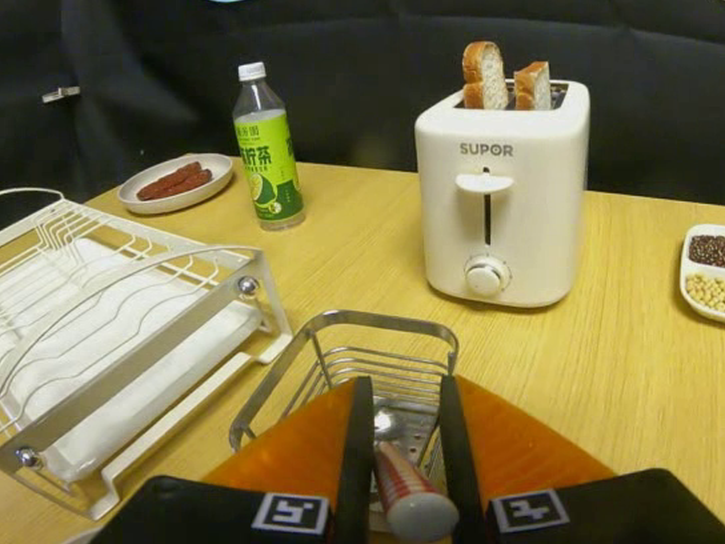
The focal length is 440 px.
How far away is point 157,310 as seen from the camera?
0.367 meters

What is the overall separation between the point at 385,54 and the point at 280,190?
306 mm

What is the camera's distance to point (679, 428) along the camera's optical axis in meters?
0.202

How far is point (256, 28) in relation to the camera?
0.633 m

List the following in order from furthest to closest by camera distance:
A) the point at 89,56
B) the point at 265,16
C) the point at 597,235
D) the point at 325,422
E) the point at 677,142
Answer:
the point at 89,56, the point at 265,16, the point at 677,142, the point at 597,235, the point at 325,422

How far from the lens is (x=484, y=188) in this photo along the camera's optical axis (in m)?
0.256

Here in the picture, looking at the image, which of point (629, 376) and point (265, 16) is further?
point (265, 16)

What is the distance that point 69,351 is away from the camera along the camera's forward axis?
32.3cm

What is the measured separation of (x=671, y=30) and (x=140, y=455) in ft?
2.470

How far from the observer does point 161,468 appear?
23.8 cm

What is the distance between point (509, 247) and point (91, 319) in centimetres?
37.9

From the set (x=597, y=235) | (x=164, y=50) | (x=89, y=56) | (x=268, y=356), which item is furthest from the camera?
(x=89, y=56)

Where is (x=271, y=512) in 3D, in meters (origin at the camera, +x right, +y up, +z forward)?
(-0.019, -0.055, 0.073)

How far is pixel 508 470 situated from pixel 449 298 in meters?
0.278

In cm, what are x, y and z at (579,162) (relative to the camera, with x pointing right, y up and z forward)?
(14.3, 8.1, 25.5)

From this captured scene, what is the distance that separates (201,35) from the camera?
0.691 m

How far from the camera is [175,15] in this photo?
27.04 inches

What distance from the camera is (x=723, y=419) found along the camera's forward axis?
0.633 feet

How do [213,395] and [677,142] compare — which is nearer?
[213,395]

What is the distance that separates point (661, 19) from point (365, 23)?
0.434 meters

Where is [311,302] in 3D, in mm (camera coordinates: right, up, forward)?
(-46, -31, 387)

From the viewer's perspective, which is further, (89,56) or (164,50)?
(89,56)

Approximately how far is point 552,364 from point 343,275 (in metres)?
0.213
